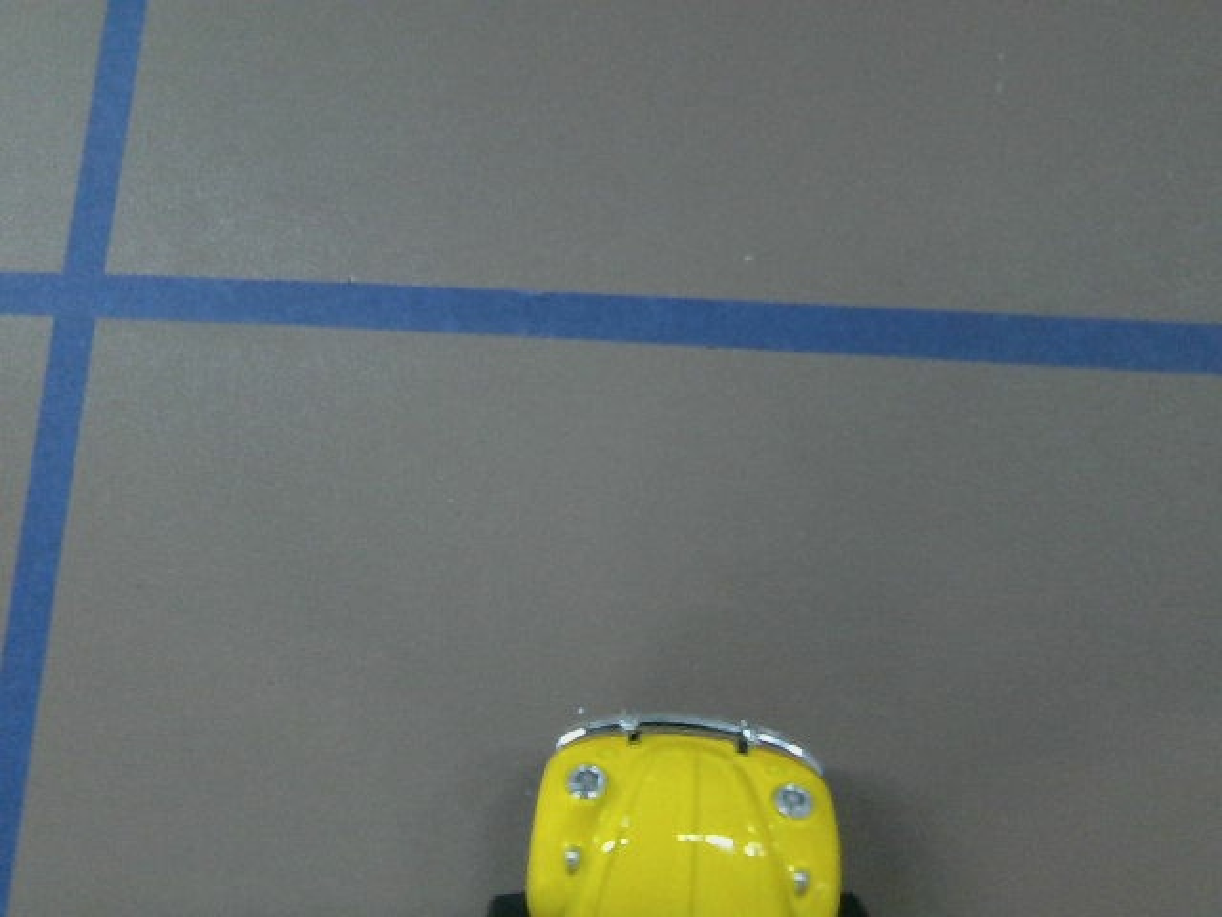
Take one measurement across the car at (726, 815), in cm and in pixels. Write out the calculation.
Physical span ≈ 4.6 cm
Edges: (535, 815), (835, 815)
Span in pixels = 835 - 535 = 300 px
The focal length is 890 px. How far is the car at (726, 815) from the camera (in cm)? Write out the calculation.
Depth = focal length × physical span / span in pixels = 890 × 4.6 / 300 = 13.6 cm
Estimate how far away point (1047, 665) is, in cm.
16.6
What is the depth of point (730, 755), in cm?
13.7
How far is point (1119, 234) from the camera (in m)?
0.174
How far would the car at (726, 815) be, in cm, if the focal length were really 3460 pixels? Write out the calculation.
Depth = focal length × physical span / span in pixels = 3460 × 4.6 / 300 = 53.1 cm
